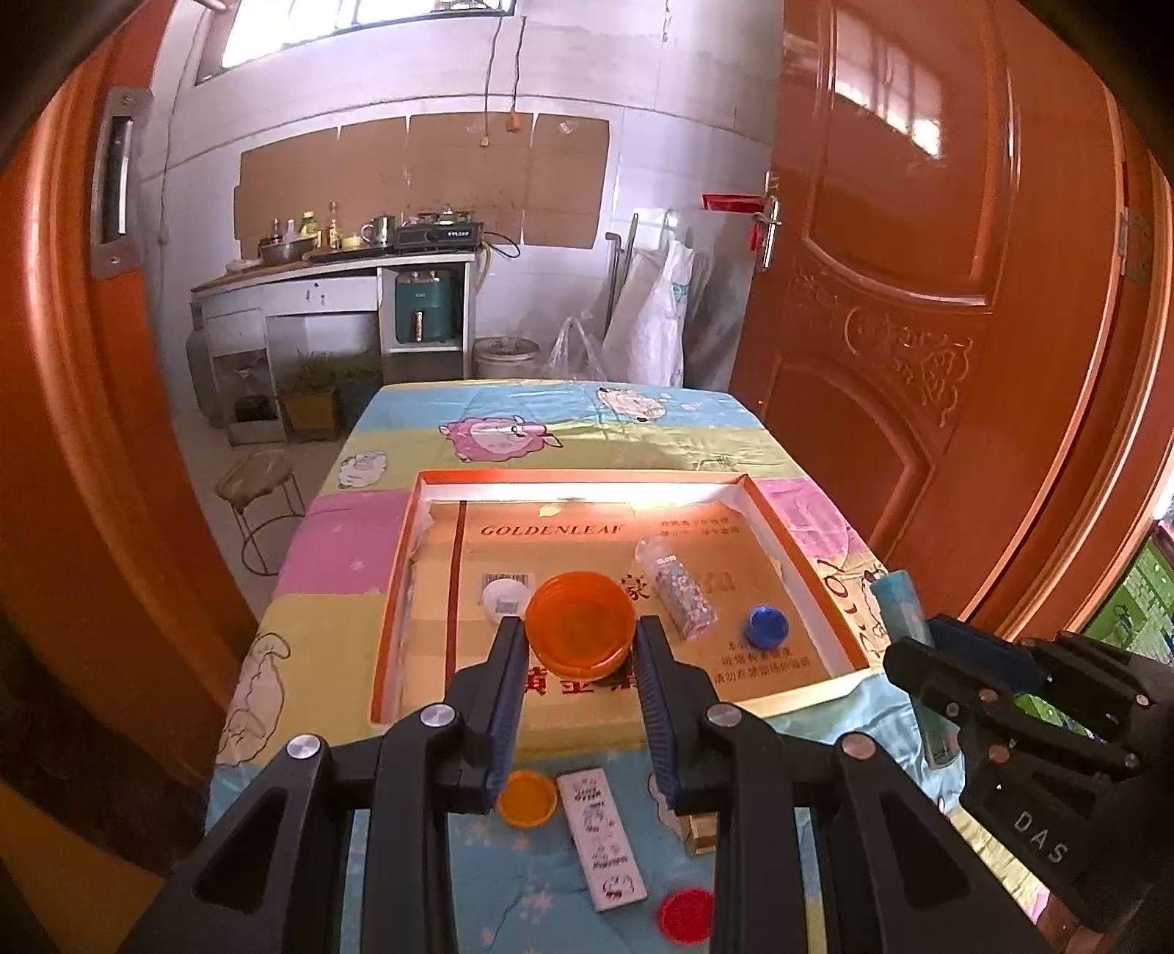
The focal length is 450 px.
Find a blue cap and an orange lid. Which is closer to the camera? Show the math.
Blue cap: pixel (767, 624), depth ~ 28.8 cm
Orange lid: pixel (580, 624), depth ~ 12.0 cm
Comparison: 12.0 < 28.8
Closer to the camera: orange lid
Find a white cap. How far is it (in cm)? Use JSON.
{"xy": [501, 596], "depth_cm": 28.2}
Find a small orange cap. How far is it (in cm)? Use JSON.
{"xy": [525, 798], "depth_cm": 19.0}
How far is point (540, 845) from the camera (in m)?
0.177
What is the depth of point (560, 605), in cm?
12.2
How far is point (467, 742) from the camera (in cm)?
7.4
